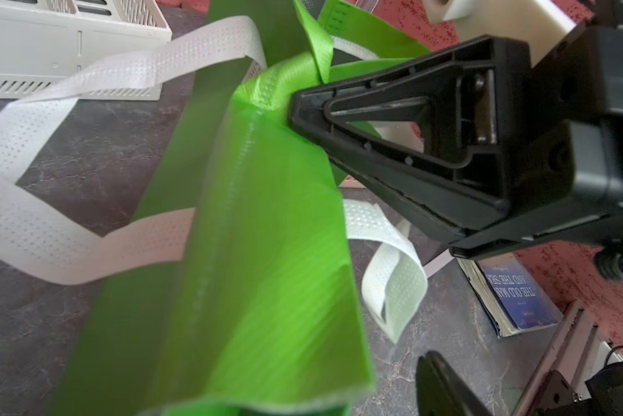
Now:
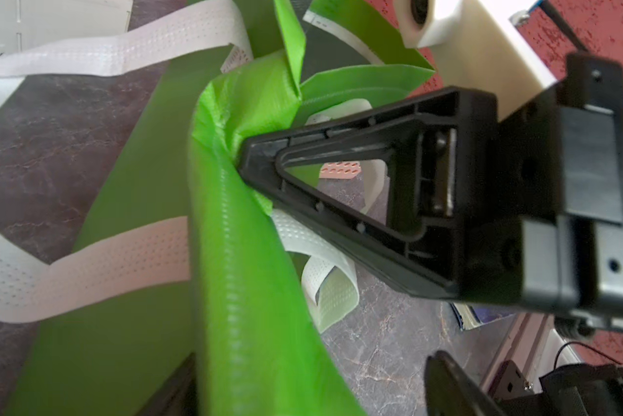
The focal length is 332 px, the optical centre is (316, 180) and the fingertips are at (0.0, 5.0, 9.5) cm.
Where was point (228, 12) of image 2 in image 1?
[246, 28]
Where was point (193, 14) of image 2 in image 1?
[215, 30]
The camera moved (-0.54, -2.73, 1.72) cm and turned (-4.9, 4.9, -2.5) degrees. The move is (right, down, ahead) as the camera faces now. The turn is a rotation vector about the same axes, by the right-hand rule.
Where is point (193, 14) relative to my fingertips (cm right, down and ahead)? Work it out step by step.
Same point in image 1: (215, 30)
Lens distortion: small, but non-square pixels can throw off triangulation
Estimated depth ≈ 14.8 cm
Right of the camera ≈ -5.5 cm
Down from the camera ≈ -6.9 cm
Offset = (right, down, depth) - fingertips = (-5.5, -6.9, 14.8) - (0.0, 5.0, 9.5) = (-5.5, -11.9, 5.3) cm
Between the fingers? no
